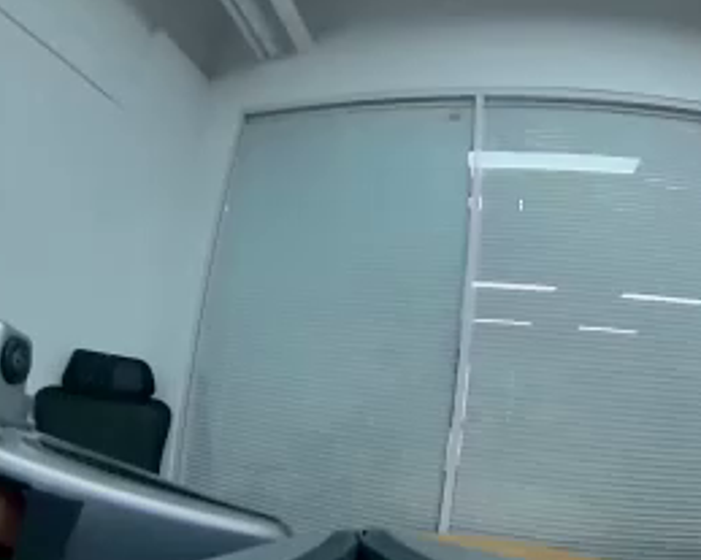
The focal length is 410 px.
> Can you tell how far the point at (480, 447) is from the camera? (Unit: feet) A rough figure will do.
4 ft or so.
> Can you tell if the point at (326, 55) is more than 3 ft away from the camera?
yes
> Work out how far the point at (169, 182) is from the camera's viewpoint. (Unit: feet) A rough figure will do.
Close to 6 ft.
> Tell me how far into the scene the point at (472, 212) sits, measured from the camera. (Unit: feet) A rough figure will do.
Somewhere near 5 ft.
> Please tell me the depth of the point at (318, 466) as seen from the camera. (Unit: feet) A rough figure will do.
Somewhere near 4 ft.
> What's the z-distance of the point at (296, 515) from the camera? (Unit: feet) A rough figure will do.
I'd say 4 ft.
